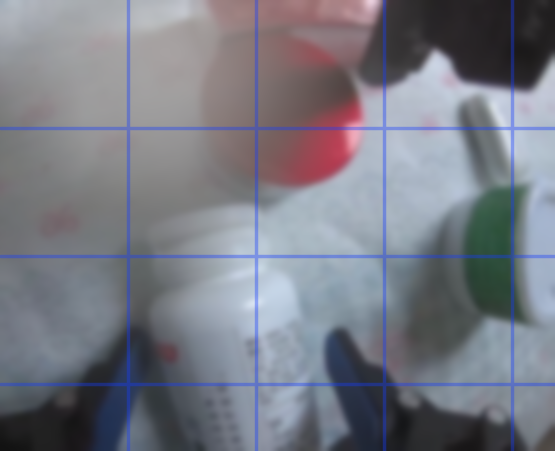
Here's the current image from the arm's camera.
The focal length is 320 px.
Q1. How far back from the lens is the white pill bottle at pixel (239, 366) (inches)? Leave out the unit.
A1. 3.2

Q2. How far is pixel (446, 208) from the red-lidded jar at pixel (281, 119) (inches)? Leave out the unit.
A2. 4.2

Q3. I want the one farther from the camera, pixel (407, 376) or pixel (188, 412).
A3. pixel (407, 376)

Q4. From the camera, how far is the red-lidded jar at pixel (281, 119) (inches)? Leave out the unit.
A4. 3.8

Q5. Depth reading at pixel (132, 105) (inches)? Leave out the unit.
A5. 4.3

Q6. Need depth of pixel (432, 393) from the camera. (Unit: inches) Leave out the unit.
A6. 5.8

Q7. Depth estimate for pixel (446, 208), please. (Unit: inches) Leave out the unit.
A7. 6.1

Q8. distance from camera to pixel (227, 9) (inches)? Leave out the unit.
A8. 3.4

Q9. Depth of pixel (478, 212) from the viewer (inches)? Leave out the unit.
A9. 5.6

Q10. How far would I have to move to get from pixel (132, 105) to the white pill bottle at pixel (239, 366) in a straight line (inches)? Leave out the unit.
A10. 3.9

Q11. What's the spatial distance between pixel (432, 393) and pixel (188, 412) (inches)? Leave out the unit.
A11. 5.3

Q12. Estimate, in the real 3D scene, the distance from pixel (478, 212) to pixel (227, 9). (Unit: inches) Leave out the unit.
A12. 5.6

